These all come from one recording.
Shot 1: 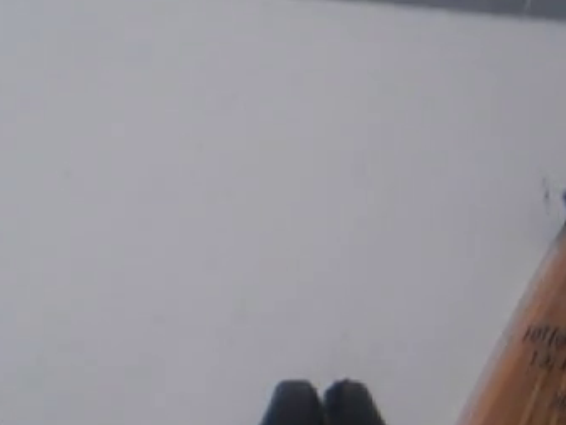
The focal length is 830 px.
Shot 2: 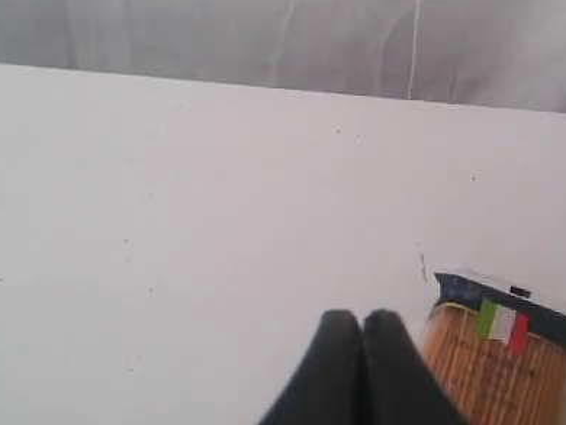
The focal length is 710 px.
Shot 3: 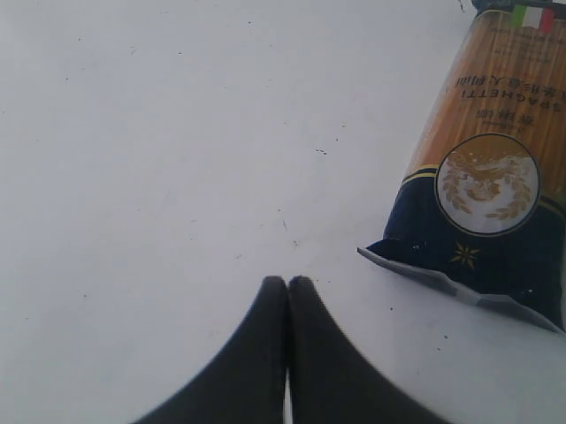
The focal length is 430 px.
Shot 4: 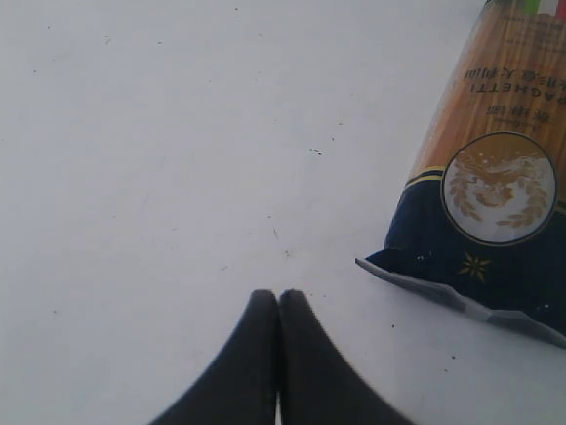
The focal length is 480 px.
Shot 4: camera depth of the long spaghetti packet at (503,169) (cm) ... 25.2
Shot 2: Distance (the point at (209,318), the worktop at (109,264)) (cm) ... 8.6
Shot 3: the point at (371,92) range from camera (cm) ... 35.2
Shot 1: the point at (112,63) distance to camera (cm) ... 61.2
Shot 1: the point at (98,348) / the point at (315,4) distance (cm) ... 44.3
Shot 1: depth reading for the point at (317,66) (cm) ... 61.8
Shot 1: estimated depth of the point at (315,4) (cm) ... 72.2
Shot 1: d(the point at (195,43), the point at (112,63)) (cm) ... 7.2
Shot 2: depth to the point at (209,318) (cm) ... 46.0
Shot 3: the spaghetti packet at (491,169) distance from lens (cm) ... 24.9
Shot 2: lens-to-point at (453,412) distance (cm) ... 8.6
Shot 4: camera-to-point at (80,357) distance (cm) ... 24.7
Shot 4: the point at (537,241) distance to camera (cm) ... 22.6
